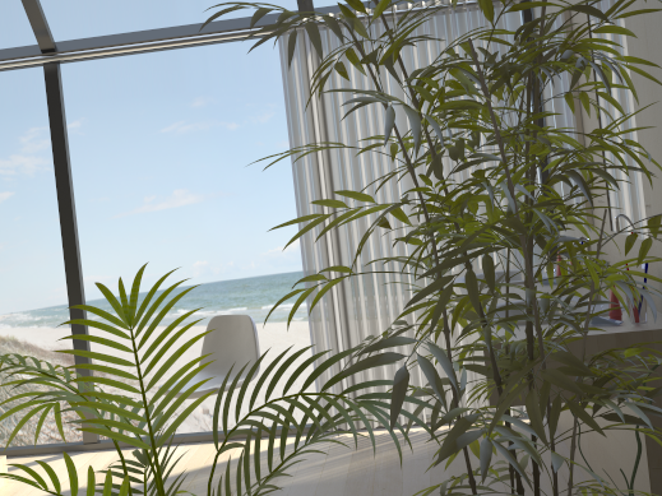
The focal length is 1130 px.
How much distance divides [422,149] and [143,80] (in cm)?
1098

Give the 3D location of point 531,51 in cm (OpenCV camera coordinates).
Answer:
(34, -33, 192)

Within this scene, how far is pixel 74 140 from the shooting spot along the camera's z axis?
15734 mm

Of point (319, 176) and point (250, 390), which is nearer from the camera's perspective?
point (319, 176)

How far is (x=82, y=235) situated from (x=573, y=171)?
14402mm

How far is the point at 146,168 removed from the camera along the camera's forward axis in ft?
52.4

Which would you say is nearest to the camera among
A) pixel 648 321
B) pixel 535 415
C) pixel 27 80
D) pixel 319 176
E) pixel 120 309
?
pixel 535 415

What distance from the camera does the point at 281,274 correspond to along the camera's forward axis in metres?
16.2

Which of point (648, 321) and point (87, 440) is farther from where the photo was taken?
point (87, 440)

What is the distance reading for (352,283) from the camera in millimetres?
5703

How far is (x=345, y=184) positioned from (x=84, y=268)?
10.8 metres

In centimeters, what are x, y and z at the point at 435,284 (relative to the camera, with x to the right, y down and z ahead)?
(16, 6, 176)

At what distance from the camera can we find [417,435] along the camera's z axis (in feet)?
18.3

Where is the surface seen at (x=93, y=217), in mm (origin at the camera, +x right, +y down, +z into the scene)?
(-3369, -433, 15843)

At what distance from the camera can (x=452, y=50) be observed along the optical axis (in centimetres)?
218

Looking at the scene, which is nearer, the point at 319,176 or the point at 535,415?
the point at 535,415

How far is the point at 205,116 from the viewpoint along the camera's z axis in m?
16.0

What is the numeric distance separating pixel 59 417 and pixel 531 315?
1039 mm

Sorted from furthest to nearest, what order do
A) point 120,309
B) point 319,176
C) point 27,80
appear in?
point 27,80
point 319,176
point 120,309

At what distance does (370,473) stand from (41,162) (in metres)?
11.7

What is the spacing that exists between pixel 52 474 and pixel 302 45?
397cm

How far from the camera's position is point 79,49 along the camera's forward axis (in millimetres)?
5771

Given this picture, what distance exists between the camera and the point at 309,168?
5669mm
